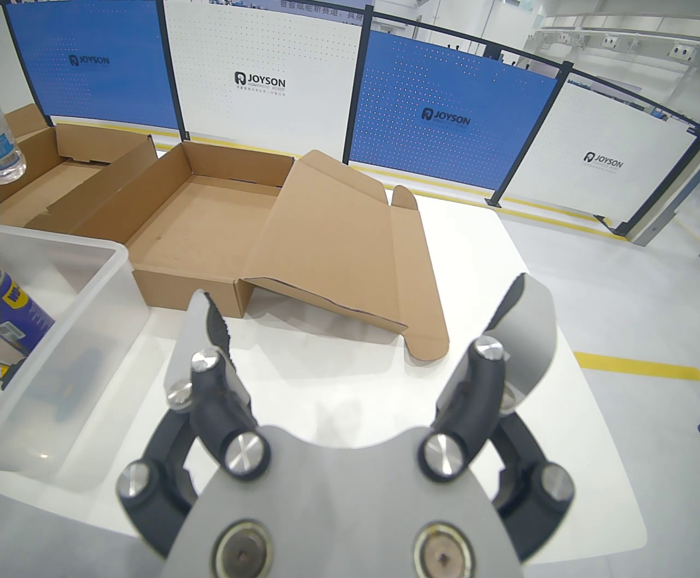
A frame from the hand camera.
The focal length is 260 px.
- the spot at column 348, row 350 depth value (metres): 0.3
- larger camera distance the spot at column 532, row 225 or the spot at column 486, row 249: spot at column 532, row 225
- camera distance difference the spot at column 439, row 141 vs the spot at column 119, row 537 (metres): 2.0
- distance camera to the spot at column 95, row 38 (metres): 1.8
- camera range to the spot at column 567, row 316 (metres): 1.5
